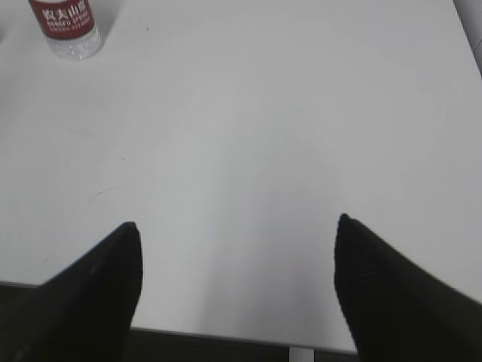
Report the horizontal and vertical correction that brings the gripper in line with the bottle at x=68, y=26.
Left by 7 in, up by 2 in
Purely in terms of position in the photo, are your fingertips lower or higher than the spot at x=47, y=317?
Higher
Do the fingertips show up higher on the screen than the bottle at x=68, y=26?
No
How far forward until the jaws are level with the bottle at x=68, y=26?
14 in
